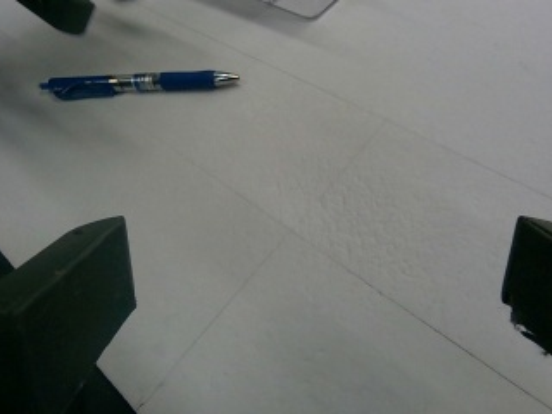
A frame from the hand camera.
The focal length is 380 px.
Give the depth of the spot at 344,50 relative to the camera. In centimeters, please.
26.1

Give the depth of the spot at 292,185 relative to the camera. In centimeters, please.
21.2

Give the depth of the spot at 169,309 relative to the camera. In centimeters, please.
18.6

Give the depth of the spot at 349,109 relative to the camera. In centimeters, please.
23.4

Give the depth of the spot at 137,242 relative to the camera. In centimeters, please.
20.7

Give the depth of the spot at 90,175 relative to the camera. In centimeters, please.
23.5

